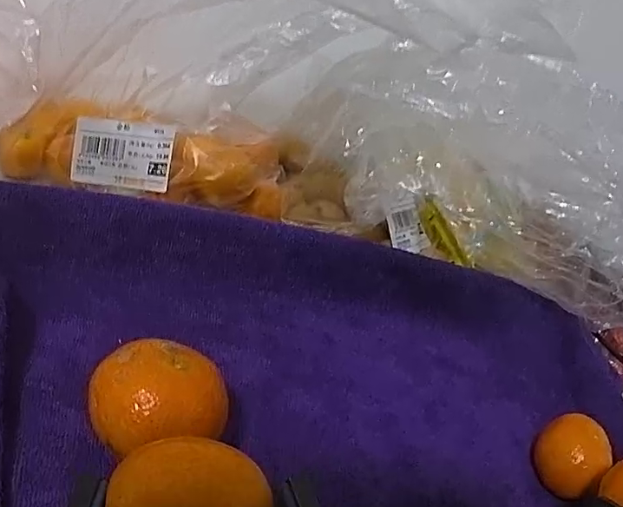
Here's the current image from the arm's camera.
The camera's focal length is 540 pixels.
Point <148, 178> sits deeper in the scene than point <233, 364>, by 2.8 inches.
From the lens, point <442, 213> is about 11.6 inches away.
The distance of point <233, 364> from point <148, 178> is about 4.8 inches.
